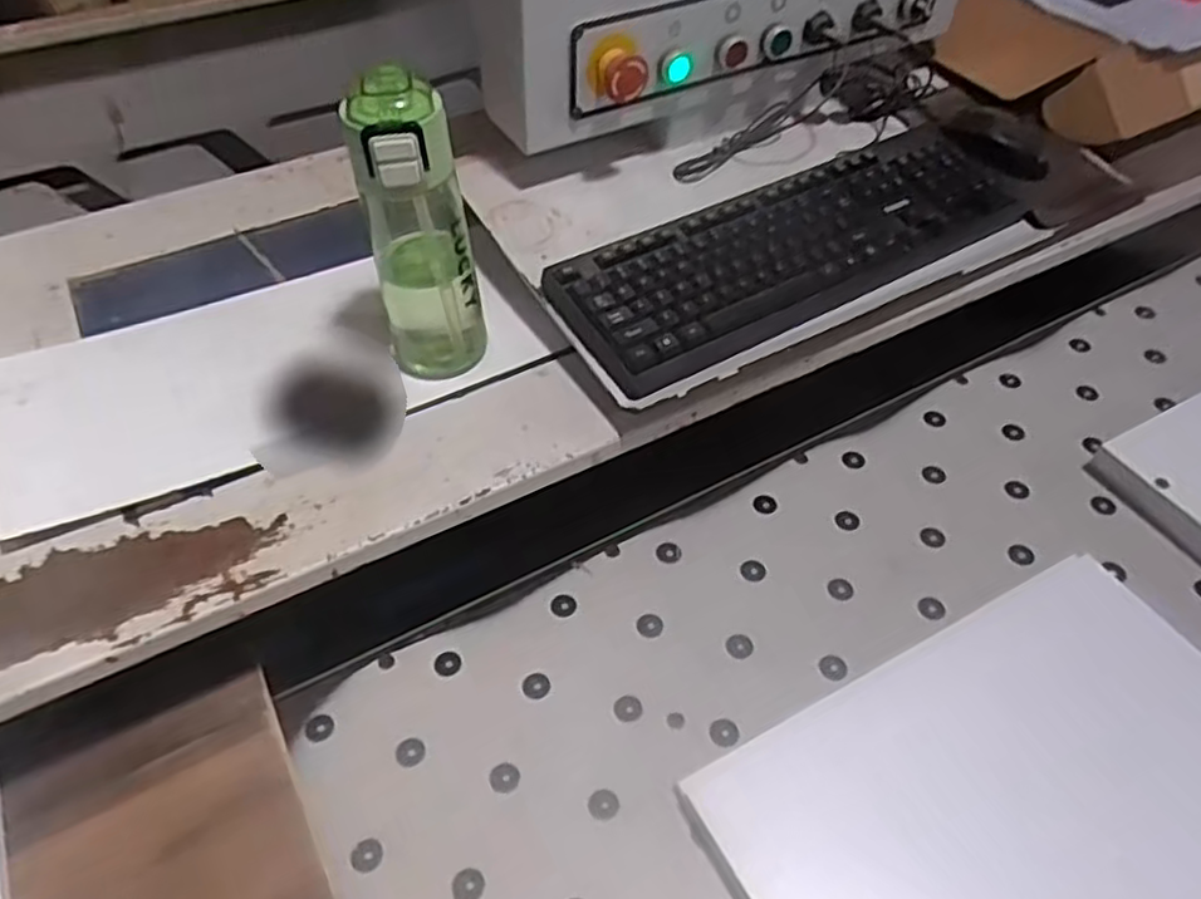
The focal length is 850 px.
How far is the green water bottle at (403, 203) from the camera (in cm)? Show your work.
Opposite edges: (383, 64), (455, 377)
True size ≈ 23.0 cm
Size in pixels = sqrt((455 - 383)^2 + (377 - 64)^2) = 321 px
Depth = focal length * true size / size in pixels = 850 * 23.0 / 321 = 60.9 cm
